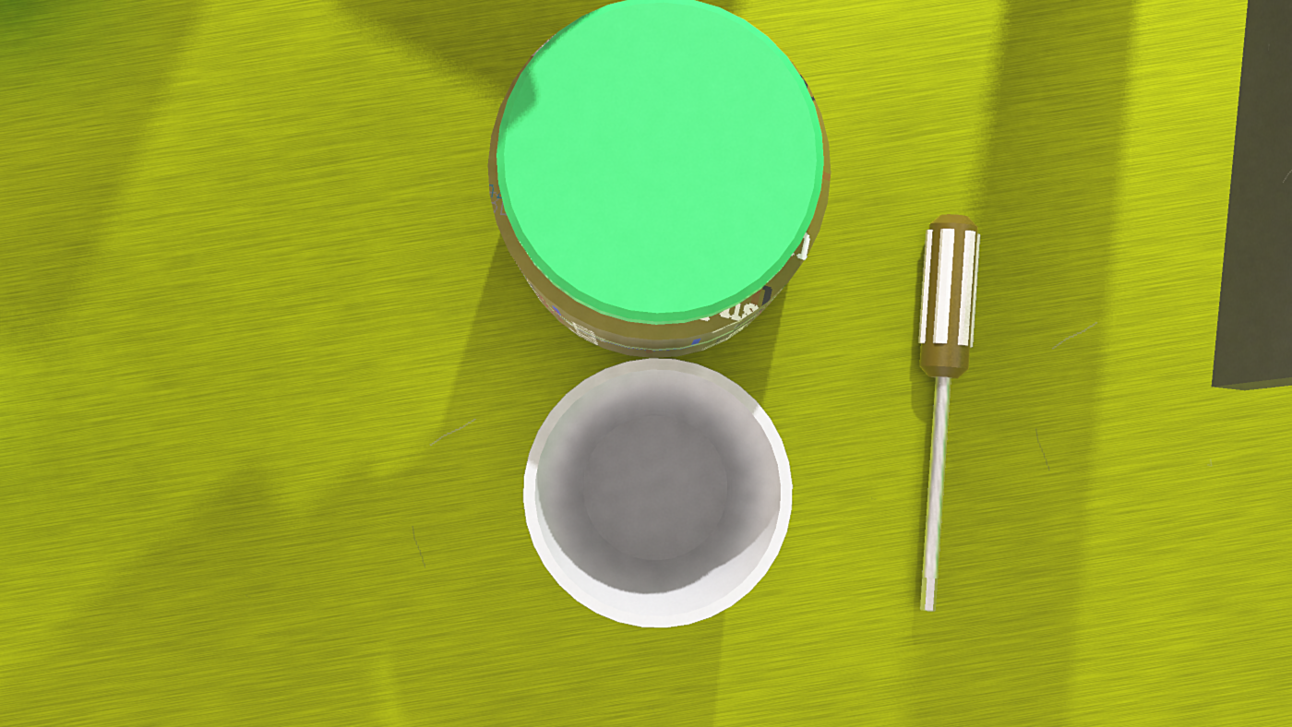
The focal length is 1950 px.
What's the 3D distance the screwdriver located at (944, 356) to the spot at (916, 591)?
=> Around 74 mm, point to point.
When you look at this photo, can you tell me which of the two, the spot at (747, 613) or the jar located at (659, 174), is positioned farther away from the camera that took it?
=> The spot at (747, 613), by depth.
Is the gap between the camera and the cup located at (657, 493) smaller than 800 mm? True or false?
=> True.
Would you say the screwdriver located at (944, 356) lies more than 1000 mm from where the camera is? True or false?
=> False.
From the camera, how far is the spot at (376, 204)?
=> Looks like 606 mm.
